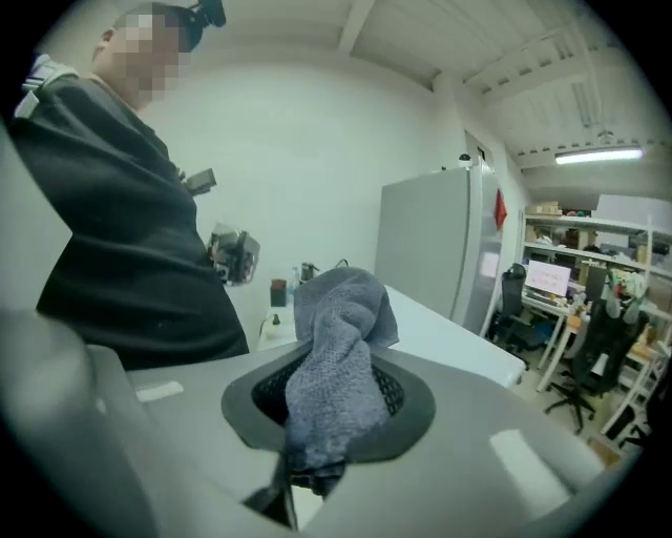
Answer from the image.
Need to know the nearer one: point 452,228 or point 436,162.
=> point 452,228
Depth estimate for point 471,245, please. (Unit: metres)
=> about 0.437 m
i need the depth for point 298,249
(Unit: metres)
=> about 0.926 m
Compute the depth of point 300,230 in camera coordinates. (Unit: metres)
=> about 0.909 m
How far does point 300,230 sit from point 416,129 in metres?
=> about 1.224 m
